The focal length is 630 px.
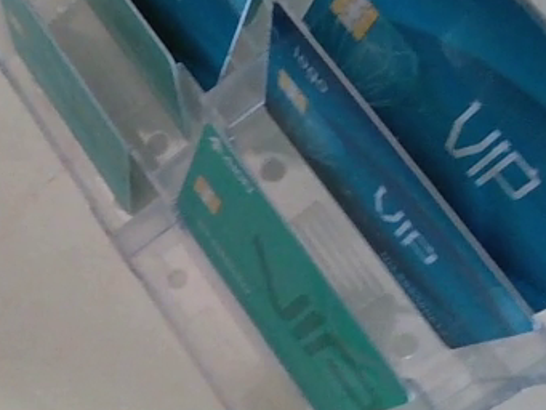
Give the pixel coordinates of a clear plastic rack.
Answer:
(229, 364)

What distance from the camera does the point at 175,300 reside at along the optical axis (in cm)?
22.7

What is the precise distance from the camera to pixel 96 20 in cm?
25.1

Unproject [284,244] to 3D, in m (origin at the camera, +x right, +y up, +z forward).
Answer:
(0.003, -0.010, 0.160)

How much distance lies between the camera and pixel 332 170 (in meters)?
0.166

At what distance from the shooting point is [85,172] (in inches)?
9.45

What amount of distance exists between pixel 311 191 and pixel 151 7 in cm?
8.5

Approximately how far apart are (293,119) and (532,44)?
0.065 m

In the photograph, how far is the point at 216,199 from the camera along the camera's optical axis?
0.582 feet

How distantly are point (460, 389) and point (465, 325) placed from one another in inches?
2.89

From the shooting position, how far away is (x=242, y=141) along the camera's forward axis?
0.769 ft

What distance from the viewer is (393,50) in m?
0.139

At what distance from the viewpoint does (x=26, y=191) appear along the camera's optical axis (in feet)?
0.791

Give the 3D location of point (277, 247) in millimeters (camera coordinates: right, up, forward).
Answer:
(1, -11, 162)

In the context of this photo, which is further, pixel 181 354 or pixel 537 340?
pixel 181 354

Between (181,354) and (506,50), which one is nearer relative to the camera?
(506,50)

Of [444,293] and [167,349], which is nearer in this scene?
[444,293]

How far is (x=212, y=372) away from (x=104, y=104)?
11.0 centimetres
